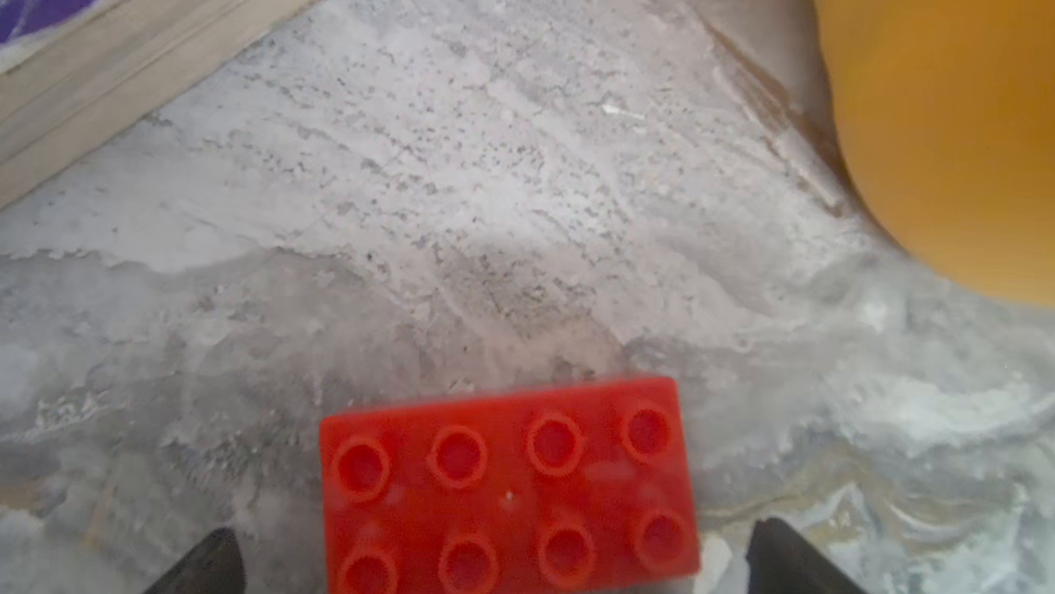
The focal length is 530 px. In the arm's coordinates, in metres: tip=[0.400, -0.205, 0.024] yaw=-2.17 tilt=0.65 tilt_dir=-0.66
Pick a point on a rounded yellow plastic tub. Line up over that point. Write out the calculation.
Rounded yellow plastic tub: pixel (1048, 101)
Where the gripper would land: (491, 557)
Gap right in the image ~ 0.072 m
Gap up in the image ~ 0.063 m
Image right, in the arm's axes = (cos(yaw), sin(yaw)) = (cos(-2.17), sin(-2.17)) = (-0.564, -0.826)
Image up, in the arm's axes = (-sin(yaw), cos(yaw)) = (0.826, -0.564)
Move = gap right * image right + gap up * image up = 0.072 * (-0.564, -0.826) + 0.063 * (0.826, -0.564) = (0.011, -0.095) m
Goal = tip + move = (0.400, -0.205) + (0.011, -0.095) = (0.411, -0.300) m
Length of the move = sqrt(0.011**2 + (-0.095)**2) = 0.096 m
Lined up before moving (within 0.02 m)? 0.096 >= 0.02, so no
